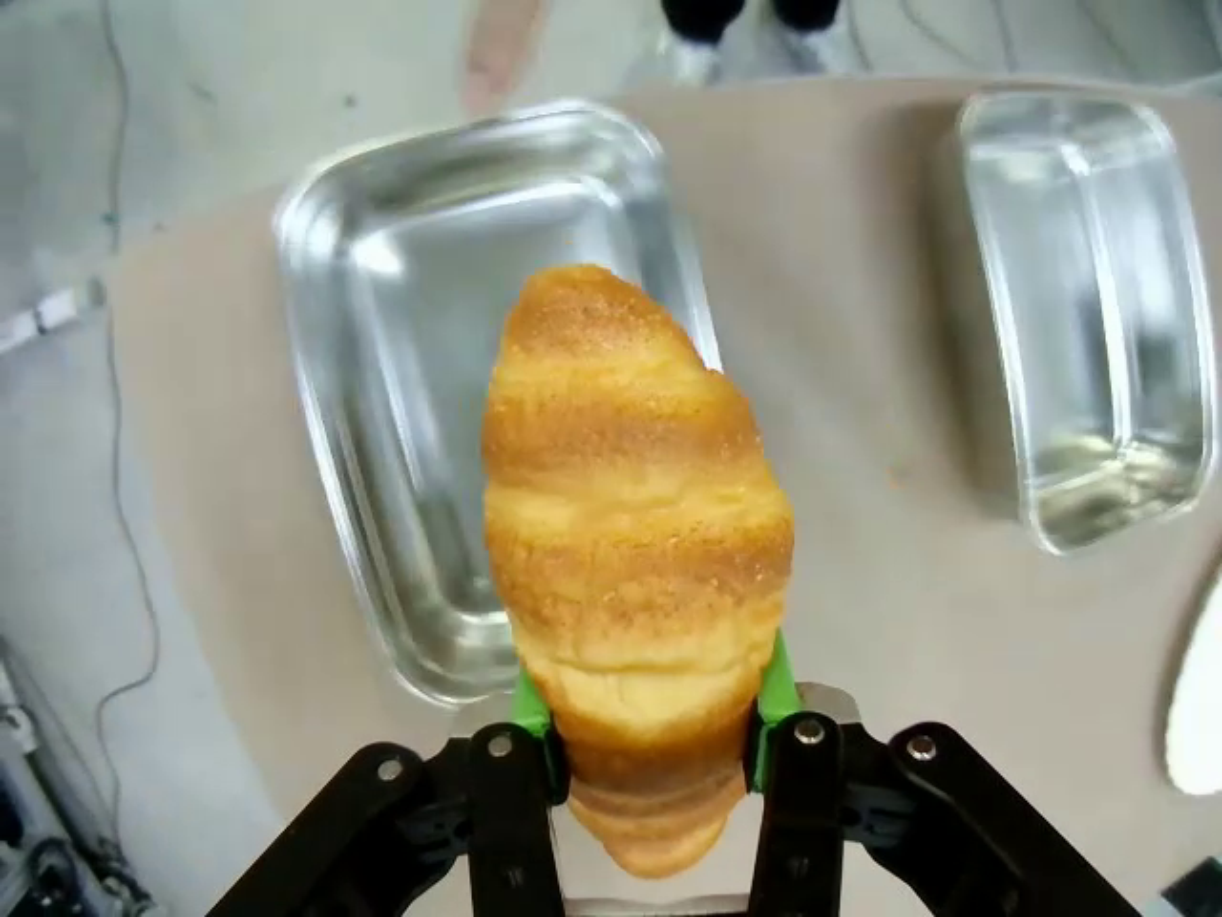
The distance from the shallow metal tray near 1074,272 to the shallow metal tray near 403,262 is 0.298 metres.
